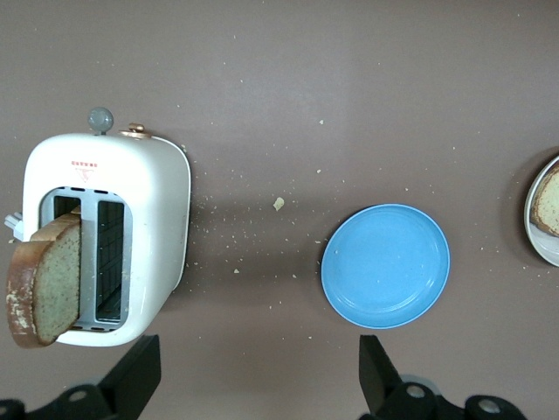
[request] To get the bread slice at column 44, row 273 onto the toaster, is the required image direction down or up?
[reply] up
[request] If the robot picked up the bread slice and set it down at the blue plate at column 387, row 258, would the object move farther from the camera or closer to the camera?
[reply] farther
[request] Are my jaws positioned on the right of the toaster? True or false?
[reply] true
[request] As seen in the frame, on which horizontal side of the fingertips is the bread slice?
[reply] left
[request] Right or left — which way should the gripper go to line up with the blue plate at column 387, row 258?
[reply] right
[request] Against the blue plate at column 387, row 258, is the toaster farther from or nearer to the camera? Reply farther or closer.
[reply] closer
